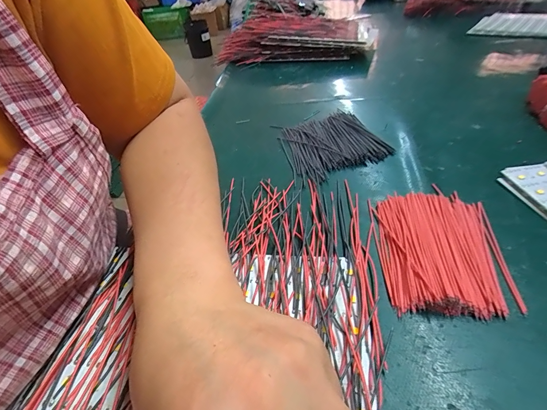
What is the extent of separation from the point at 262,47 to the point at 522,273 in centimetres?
68.3

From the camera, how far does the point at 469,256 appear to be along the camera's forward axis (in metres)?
0.23

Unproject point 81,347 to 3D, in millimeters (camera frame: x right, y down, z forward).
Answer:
(-128, 95, 208)

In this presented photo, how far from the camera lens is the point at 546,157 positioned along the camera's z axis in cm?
31.9

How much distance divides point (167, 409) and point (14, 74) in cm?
16.4

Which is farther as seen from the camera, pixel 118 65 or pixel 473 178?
pixel 473 178

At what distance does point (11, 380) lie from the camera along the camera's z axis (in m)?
0.17

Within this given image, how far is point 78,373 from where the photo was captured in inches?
7.66

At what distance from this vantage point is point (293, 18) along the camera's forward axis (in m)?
0.86

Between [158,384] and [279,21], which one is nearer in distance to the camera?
[158,384]

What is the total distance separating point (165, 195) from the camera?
8.21 inches

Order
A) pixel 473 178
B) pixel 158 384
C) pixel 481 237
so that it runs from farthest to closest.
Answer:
pixel 473 178 → pixel 481 237 → pixel 158 384

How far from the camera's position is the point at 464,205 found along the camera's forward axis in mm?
288

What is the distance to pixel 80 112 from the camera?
0.18m

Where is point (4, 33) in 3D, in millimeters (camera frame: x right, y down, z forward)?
(-118, -75, 137)

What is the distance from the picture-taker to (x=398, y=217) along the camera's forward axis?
10.82 inches

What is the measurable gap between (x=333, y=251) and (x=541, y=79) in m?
0.39

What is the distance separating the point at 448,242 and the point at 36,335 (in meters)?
0.28

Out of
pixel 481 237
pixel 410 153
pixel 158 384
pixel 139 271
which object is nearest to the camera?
pixel 158 384

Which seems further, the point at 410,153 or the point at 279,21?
the point at 279,21

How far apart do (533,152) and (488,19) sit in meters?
0.79

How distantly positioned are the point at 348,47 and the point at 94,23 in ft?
1.98

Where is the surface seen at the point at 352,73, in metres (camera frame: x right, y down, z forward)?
(0.164, -0.275, 0.651)
